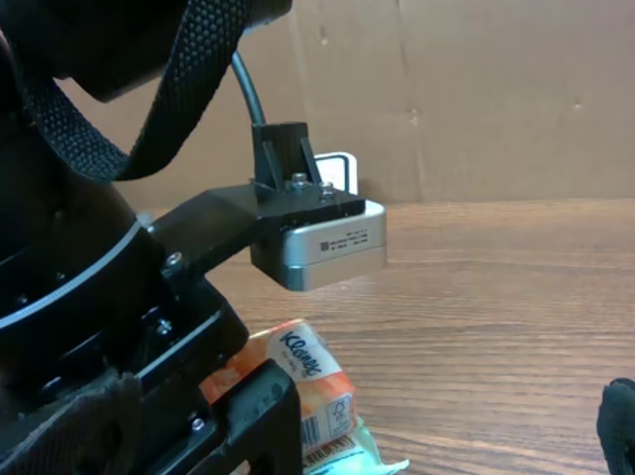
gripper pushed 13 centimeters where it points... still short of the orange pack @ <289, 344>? no
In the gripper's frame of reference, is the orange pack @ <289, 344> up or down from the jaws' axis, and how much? 5.6 centimeters down
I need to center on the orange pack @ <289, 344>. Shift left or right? left
